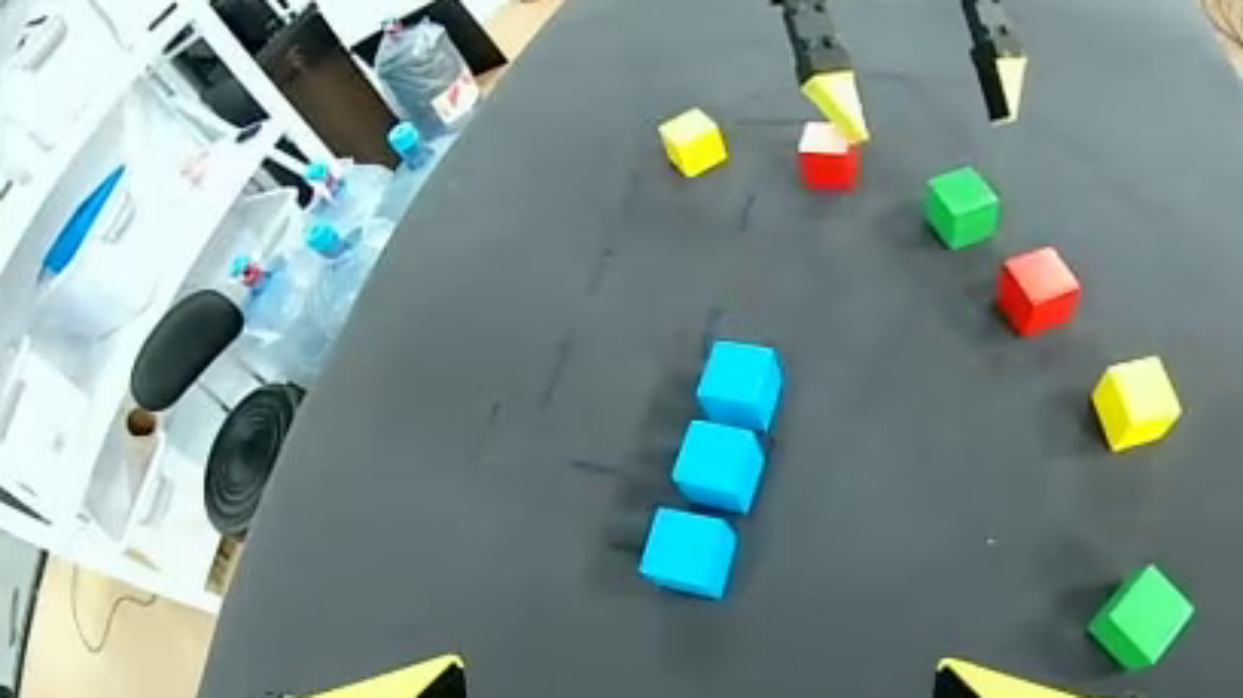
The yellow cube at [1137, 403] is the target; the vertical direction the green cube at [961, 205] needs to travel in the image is down.
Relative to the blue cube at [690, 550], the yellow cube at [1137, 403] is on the right in the image.
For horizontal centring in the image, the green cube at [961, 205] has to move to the left.
